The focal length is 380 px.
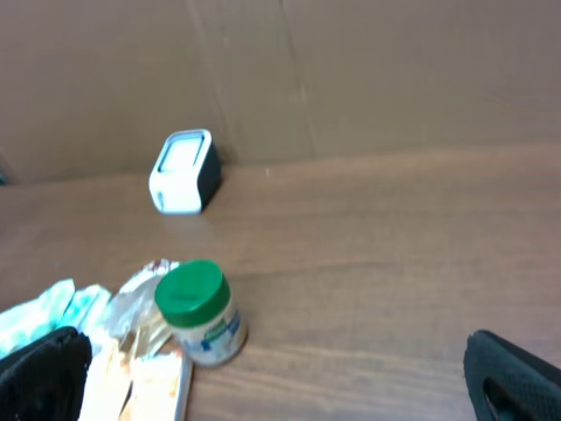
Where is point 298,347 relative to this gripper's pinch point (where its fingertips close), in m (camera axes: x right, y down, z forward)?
(0.017, 0.097, 0.269)

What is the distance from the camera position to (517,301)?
0.347 m

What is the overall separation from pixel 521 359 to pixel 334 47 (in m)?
0.538

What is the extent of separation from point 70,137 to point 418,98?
693 millimetres

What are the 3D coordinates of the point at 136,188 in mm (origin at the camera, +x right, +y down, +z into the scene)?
(-280, -42, 737)

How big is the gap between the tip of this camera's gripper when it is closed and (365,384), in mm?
261

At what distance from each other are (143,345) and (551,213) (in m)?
0.462

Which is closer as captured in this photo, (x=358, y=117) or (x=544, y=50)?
(x=544, y=50)

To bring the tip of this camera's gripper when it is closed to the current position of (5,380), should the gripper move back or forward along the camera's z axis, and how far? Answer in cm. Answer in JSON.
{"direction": "back", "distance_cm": 2.6}

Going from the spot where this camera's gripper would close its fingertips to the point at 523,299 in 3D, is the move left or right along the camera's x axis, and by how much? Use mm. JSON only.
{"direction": "right", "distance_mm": 224}

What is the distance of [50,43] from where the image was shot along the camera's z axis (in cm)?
67.3

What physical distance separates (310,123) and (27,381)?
0.590 metres

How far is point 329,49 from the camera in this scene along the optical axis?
1.794 feet

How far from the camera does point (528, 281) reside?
36.1cm

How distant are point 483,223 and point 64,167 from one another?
852 millimetres

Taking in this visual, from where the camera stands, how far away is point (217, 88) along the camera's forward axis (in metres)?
0.635

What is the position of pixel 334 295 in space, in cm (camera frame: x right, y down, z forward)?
(5.8, 9.1, 40.6)

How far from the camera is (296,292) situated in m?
0.422

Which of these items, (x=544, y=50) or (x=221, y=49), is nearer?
(x=544, y=50)

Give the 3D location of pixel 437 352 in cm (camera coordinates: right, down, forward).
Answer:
(13.6, 12.3, 32.6)

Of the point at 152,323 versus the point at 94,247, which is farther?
the point at 94,247

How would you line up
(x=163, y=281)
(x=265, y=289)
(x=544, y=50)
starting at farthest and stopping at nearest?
(x=544, y=50) → (x=265, y=289) → (x=163, y=281)

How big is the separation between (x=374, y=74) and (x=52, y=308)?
52.1 centimetres

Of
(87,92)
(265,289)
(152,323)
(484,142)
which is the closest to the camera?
(152,323)

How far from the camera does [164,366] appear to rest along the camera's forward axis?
34.3cm

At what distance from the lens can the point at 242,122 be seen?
0.662 metres

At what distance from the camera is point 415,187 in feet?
1.722
